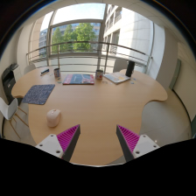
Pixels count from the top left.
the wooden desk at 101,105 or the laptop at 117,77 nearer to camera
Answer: the wooden desk
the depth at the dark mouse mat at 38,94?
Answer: 18.7 in
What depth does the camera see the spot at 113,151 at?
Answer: 10.2 in
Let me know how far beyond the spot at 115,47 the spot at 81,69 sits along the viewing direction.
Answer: 15.4 in
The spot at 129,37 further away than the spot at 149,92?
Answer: yes
